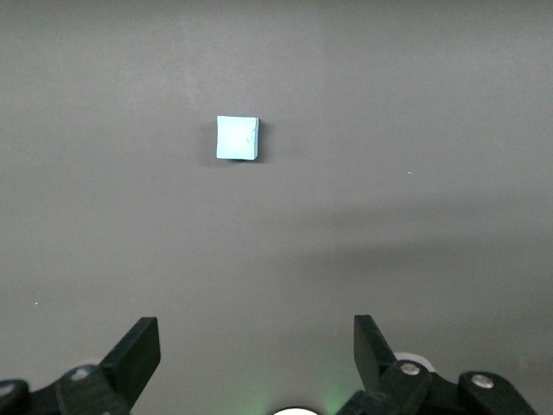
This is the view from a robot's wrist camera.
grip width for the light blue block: 61 mm
